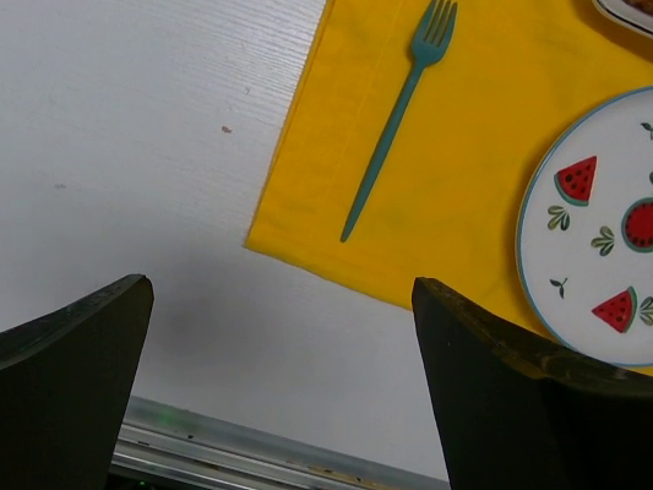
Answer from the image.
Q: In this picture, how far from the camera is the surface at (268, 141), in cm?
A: 33 cm
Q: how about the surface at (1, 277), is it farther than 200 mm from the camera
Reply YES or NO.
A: YES
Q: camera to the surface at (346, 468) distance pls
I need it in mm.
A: 392 mm
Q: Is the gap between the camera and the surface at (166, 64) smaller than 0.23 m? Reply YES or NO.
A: NO
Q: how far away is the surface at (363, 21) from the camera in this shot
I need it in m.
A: 0.32 m
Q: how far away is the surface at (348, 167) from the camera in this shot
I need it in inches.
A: 13 in
